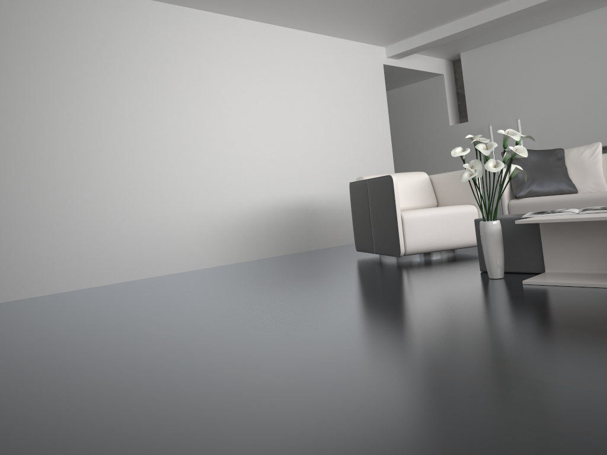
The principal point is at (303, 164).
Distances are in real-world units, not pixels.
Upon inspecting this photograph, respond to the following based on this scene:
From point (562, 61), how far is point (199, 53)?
14.8ft

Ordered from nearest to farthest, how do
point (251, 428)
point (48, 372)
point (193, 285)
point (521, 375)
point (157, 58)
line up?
point (251, 428) → point (521, 375) → point (48, 372) → point (193, 285) → point (157, 58)

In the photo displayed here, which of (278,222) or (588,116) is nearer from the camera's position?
(278,222)

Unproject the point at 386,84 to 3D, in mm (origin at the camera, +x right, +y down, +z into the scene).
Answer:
(1292, -1258, 8155)

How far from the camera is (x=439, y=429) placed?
1077 mm

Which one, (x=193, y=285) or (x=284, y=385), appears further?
(x=193, y=285)

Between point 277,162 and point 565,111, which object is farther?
point 565,111

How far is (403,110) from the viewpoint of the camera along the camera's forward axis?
27.6 feet

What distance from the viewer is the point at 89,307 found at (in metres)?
3.13

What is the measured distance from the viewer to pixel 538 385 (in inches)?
49.6

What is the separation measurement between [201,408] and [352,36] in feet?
18.3

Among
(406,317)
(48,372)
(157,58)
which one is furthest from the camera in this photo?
(157,58)

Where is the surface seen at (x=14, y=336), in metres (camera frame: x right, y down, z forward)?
(-1.37, 0.81, 2.47)

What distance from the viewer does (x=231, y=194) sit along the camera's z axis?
16.8ft

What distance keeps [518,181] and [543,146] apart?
2.55m

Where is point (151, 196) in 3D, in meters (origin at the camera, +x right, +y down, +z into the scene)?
(-1.33, 0.28, 4.57)

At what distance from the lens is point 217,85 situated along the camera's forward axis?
203 inches

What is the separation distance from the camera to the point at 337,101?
20.5ft

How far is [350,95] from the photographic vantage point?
641 centimetres

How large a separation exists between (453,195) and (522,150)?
176cm

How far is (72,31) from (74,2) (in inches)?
9.8

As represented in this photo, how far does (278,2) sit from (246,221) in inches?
86.2

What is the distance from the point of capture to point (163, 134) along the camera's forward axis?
4.72m
